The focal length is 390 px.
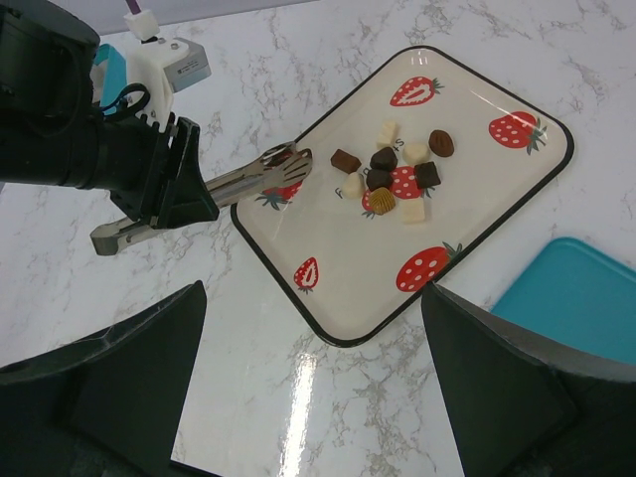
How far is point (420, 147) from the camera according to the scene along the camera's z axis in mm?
462

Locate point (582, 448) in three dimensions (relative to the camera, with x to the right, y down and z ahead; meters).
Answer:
(0.043, 0.034, 0.062)

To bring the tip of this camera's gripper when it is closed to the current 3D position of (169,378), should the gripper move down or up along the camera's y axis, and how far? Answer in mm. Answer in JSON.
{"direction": "down", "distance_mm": 20}

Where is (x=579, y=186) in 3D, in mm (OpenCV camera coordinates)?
(279, -56, 406)

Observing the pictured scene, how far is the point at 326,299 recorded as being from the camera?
0.44 m

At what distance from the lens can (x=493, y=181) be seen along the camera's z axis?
0.43 m

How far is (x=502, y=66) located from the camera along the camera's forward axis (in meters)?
0.49

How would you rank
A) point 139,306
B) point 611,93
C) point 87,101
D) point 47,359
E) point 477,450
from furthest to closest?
point 139,306, point 611,93, point 87,101, point 477,450, point 47,359

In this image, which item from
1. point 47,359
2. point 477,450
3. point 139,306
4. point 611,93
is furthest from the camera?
point 139,306

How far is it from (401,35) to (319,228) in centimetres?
31.8

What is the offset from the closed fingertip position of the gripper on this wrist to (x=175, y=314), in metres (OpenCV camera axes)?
(-0.042, 0.003, -0.029)

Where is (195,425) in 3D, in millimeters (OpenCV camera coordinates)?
(-138, 212, 439)

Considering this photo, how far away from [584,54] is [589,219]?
8.59 inches

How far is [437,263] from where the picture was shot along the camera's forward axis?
16.43 inches

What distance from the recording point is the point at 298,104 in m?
0.57

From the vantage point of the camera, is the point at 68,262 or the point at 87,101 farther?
the point at 68,262

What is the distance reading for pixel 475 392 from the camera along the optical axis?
0.328 feet

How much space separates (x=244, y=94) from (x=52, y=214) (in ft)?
1.26

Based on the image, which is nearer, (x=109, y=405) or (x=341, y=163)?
(x=109, y=405)

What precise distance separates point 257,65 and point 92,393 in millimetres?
640

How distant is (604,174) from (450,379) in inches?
15.86

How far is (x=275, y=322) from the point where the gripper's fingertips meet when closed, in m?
0.32

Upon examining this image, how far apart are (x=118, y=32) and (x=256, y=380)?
30.71 inches

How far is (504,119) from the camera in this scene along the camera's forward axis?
45.7 cm

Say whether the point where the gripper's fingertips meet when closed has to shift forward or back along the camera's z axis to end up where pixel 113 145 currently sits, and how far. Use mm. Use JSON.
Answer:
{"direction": "forward", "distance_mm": 147}

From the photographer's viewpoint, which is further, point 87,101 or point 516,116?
point 516,116

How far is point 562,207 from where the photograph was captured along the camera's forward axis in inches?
15.91
